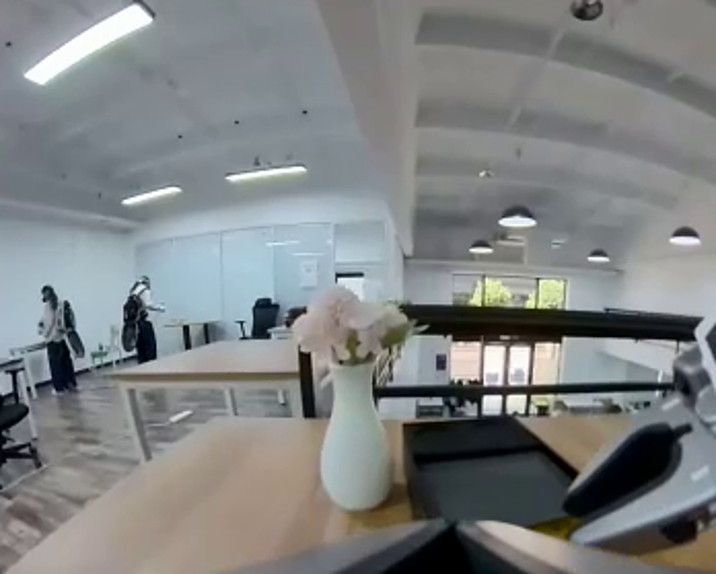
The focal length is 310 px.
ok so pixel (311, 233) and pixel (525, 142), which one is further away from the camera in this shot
Pixel (311, 233)

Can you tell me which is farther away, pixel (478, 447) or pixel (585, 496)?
Pixel (478, 447)

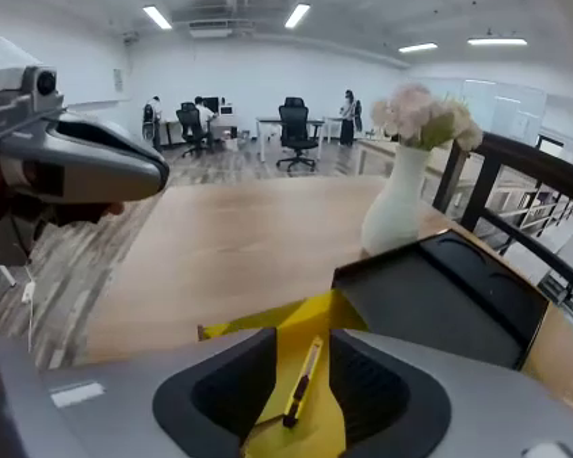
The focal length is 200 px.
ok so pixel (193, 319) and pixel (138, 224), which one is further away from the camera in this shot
Pixel (138, 224)

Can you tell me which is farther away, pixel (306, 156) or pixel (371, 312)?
Pixel (306, 156)

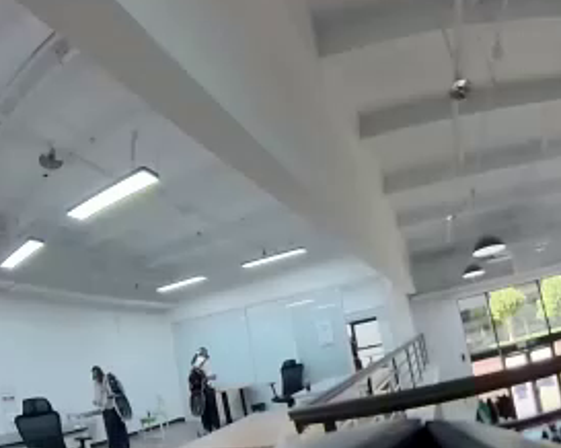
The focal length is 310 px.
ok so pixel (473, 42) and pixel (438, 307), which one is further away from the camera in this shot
Pixel (438, 307)

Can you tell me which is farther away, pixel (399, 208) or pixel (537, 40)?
Pixel (399, 208)

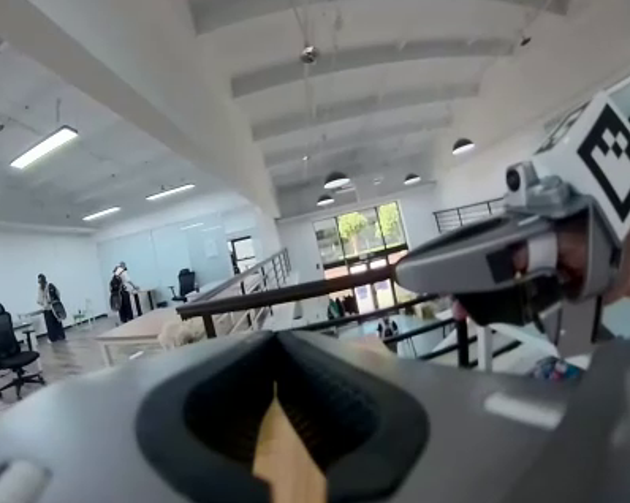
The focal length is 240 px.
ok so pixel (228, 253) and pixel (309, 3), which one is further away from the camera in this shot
Pixel (228, 253)

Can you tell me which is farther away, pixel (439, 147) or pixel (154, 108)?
Pixel (439, 147)

